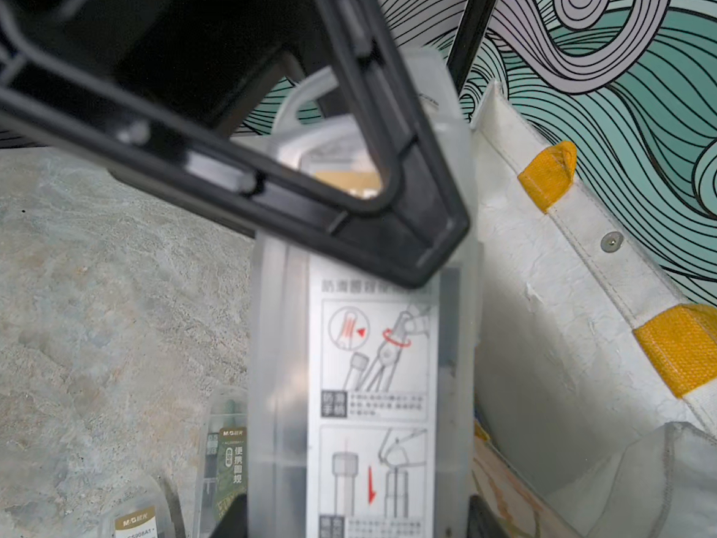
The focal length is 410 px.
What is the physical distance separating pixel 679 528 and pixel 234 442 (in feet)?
0.934

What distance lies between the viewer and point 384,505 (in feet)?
0.239

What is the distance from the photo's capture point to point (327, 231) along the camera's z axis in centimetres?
6.6

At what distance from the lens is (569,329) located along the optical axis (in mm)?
265

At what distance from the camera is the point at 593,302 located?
10.15 inches

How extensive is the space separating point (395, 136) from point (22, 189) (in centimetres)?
53.2

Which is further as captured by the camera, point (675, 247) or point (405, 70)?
point (675, 247)

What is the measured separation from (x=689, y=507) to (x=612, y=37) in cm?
51.2

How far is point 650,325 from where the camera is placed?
230mm

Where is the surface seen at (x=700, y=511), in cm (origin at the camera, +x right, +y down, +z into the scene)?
(16.1, 10.7, 19.3)

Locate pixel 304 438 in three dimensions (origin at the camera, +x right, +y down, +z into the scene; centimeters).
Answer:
(-1.0, 3.0, 7.6)

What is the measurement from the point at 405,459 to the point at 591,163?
59.5 centimetres

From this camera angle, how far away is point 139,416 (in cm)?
33.2

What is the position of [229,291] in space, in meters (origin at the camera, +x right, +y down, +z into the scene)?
(-0.136, 0.023, 0.432)

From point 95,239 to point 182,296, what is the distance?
0.113 m

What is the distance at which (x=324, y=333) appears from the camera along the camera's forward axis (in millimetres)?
77

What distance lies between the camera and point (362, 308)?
7.7cm

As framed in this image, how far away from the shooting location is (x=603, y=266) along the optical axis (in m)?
0.263

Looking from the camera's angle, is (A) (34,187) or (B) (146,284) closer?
(B) (146,284)

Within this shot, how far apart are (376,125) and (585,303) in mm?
243

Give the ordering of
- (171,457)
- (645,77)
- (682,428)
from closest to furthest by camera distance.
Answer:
(682,428), (171,457), (645,77)

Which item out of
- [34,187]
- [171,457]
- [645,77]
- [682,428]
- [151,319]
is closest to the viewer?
[682,428]
